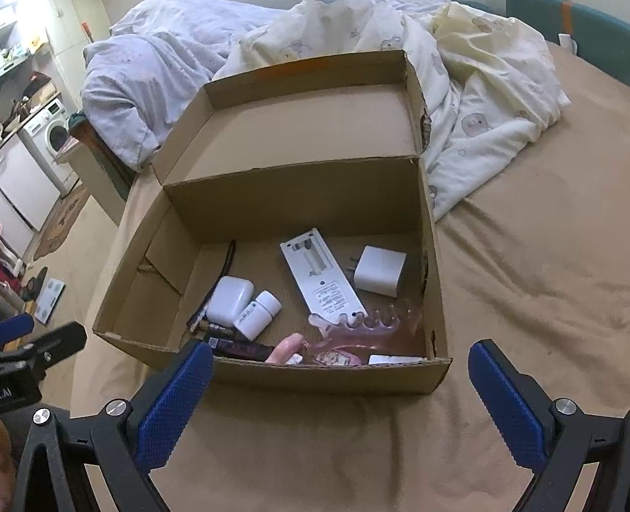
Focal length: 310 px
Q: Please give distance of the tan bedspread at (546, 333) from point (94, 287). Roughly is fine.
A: 1569 mm
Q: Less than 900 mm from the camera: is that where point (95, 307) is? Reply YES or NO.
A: YES
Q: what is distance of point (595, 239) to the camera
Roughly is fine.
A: 241 mm
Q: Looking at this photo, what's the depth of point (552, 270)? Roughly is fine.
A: 242 mm
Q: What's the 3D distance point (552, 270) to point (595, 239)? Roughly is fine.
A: 87 mm
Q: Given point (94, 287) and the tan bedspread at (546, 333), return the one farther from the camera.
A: point (94, 287)
